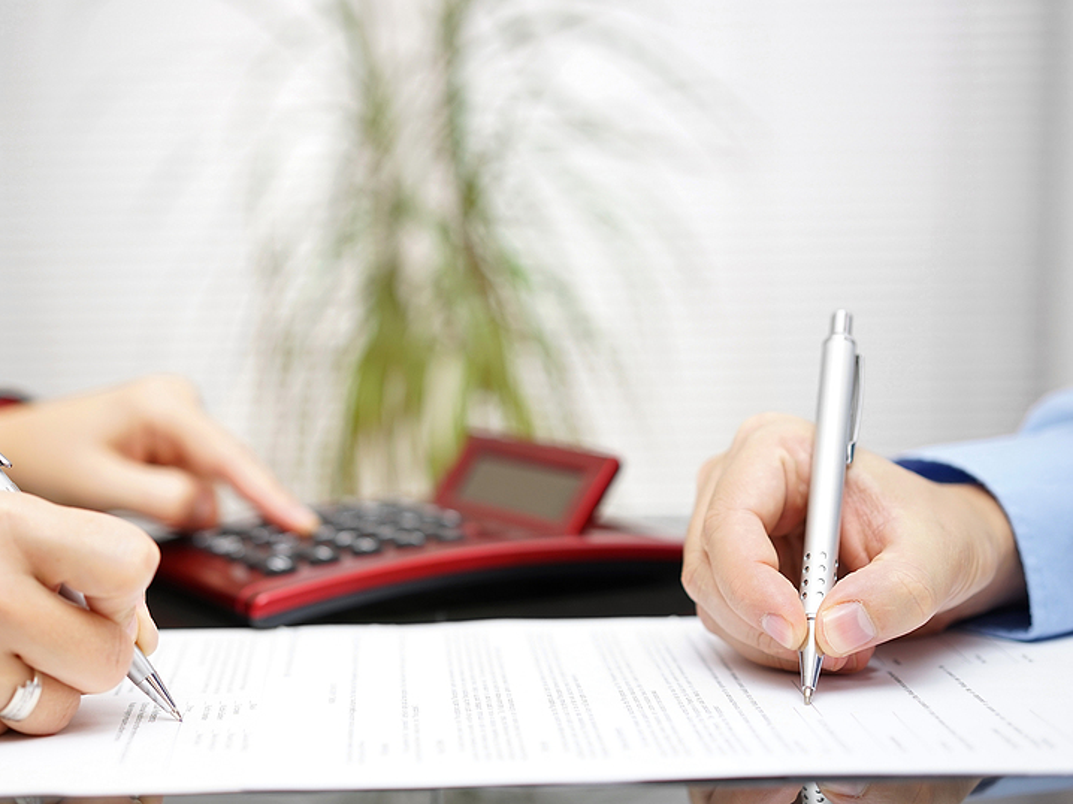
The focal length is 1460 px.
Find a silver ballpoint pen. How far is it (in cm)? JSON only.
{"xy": [828, 480], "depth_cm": 43.7}
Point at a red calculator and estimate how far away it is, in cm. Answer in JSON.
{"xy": [419, 538], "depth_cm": 56.6}
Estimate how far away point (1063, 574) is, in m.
0.48
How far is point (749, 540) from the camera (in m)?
0.43
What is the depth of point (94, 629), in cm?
38.6
